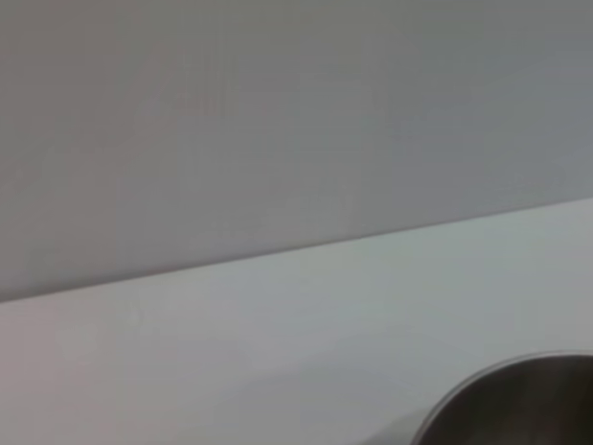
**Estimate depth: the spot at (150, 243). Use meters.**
0.423 m

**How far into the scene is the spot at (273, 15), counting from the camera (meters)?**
0.339 m

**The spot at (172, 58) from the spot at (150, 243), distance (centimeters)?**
14.3 cm

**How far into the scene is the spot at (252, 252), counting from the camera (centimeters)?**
46.0 cm

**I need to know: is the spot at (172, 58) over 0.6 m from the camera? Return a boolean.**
false

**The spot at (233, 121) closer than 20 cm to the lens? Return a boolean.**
false

